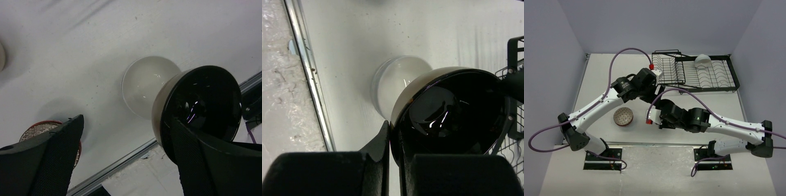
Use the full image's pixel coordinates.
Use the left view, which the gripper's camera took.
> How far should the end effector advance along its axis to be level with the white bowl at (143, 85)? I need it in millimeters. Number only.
195
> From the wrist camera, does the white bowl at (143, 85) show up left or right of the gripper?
right
